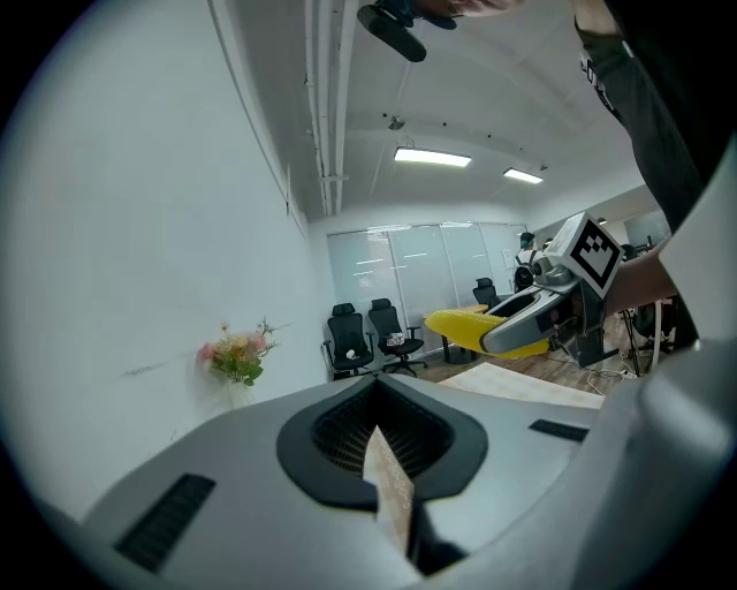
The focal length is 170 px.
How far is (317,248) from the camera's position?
104.96 inches

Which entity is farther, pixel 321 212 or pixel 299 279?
pixel 321 212

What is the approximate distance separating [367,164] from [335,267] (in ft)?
5.993

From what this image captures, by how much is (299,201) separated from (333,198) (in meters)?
0.503

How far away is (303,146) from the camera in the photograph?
181.8 cm

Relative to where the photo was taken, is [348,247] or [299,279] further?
[348,247]

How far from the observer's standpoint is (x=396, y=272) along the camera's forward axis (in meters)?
2.888

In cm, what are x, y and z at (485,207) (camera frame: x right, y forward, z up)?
(262.2, 330.9, 195.6)

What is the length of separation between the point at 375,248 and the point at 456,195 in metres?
2.223

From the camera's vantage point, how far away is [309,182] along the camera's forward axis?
2.529 metres

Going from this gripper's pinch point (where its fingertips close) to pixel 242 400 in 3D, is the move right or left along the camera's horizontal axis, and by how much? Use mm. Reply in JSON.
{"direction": "left", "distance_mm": 347}

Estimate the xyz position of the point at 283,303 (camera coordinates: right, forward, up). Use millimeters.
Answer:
(-556, 1042, -66)

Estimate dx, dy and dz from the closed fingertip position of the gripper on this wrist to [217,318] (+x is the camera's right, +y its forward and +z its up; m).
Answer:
(-0.453, 0.294, -0.020)

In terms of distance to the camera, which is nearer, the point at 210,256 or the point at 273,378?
the point at 210,256

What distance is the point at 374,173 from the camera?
2627mm

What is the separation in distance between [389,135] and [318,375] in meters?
3.106

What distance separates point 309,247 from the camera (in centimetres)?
251.9

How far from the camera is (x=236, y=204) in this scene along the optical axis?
1.871ft

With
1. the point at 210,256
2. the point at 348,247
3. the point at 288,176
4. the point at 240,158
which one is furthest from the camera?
the point at 348,247

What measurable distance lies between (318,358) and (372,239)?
81.45 inches

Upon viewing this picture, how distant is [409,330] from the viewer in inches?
106.31

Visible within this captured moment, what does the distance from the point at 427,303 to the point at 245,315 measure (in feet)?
9.150

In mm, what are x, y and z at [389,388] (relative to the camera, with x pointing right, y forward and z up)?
(11, 88, -53)

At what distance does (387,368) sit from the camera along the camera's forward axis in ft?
8.450

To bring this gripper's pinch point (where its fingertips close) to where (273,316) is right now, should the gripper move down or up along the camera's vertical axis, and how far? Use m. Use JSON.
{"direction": "down", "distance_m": 0.068}

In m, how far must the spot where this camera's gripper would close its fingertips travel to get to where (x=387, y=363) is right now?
2.776

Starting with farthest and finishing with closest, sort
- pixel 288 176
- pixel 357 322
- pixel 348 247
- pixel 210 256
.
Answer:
pixel 348 247 → pixel 357 322 → pixel 288 176 → pixel 210 256
